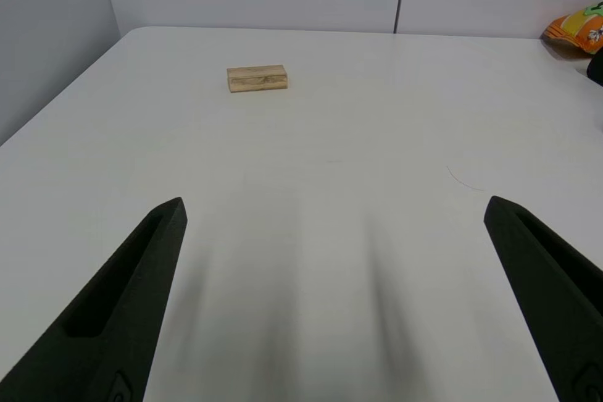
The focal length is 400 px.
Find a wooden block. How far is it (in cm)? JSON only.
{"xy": [256, 79], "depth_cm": 41.3}
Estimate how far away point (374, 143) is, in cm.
34.4
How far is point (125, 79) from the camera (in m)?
0.438
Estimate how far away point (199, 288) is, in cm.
22.3
